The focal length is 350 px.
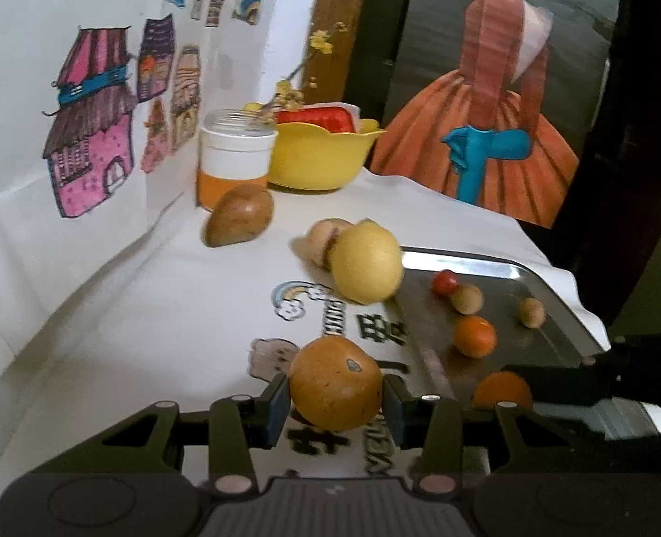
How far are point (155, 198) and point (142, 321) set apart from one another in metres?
0.104

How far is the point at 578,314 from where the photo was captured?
0.334 meters

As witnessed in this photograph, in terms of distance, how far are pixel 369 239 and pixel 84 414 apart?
0.725ft

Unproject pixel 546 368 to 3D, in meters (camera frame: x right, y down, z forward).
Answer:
(0.098, 0.044, 0.132)

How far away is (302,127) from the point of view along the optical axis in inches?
14.83

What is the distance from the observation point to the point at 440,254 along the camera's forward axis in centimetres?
35.1

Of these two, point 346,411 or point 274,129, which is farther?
point 274,129

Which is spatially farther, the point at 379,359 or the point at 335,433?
the point at 379,359

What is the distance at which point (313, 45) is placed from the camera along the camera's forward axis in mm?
359

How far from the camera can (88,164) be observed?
16.3 centimetres

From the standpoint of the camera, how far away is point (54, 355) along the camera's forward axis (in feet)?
0.515

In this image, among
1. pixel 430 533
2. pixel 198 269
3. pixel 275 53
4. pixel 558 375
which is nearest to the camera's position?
pixel 430 533

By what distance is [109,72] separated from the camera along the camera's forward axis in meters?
0.151

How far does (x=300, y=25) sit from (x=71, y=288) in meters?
0.558

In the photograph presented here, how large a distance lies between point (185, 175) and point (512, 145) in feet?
2.686

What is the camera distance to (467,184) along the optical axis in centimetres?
86.0

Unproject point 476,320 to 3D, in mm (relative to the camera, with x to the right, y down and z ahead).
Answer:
(108, 37, 240)

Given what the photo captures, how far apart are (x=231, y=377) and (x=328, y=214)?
272 mm

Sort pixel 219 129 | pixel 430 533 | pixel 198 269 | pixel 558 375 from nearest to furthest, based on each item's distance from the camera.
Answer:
pixel 430 533 → pixel 558 375 → pixel 198 269 → pixel 219 129

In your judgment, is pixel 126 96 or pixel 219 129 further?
pixel 219 129

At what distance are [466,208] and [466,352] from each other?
15.73 inches

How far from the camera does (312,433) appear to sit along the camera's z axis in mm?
168

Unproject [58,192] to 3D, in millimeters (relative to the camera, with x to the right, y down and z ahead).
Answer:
(-148, -46, 144)
